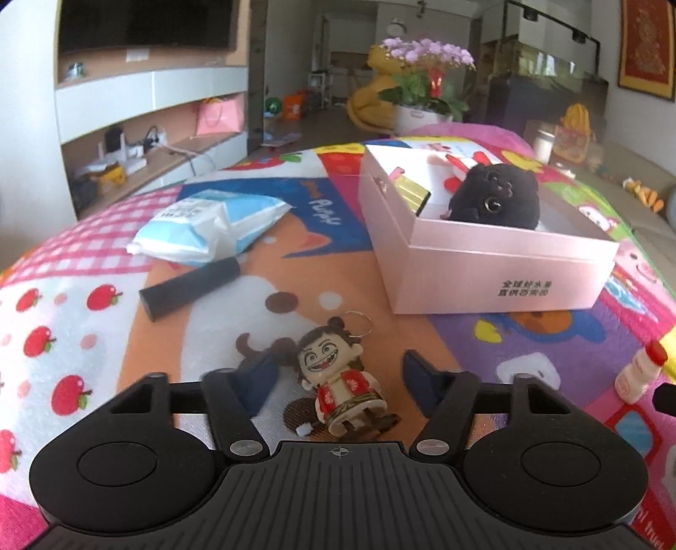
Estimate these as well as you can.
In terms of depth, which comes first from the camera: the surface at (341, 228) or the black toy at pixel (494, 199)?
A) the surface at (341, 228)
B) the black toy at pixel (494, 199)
B

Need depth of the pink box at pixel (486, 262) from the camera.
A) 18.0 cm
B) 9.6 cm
A

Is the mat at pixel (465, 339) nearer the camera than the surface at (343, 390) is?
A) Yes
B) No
B

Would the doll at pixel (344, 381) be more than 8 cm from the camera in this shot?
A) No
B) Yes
B

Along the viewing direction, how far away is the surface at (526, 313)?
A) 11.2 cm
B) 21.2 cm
B

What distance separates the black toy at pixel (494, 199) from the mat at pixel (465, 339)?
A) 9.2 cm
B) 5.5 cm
A

